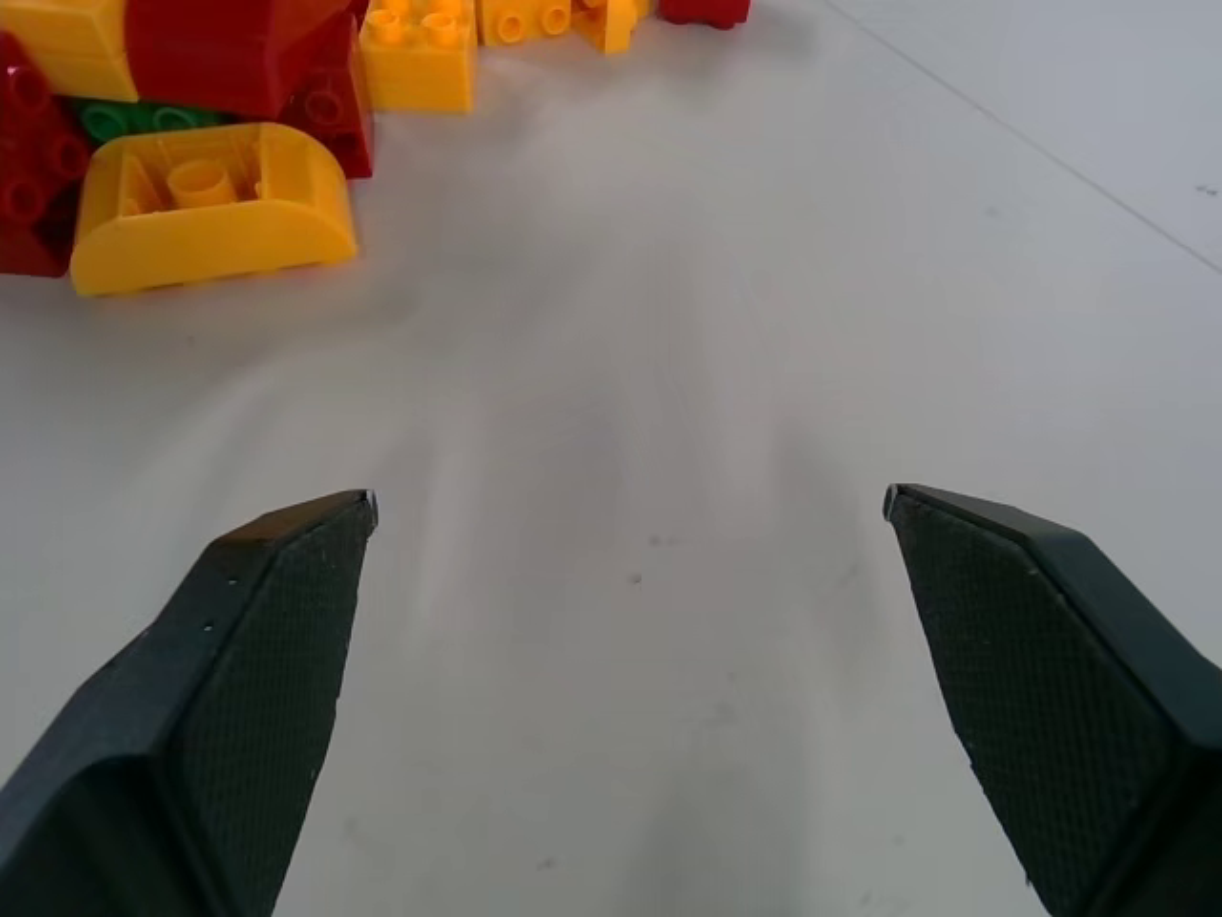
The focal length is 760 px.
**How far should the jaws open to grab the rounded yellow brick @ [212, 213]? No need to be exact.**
approx. 31 millimetres

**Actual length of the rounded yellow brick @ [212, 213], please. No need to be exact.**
approx. 55 millimetres

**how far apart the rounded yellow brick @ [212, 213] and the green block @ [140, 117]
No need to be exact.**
approx. 31 millimetres

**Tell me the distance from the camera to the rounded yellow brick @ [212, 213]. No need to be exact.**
approx. 153 millimetres

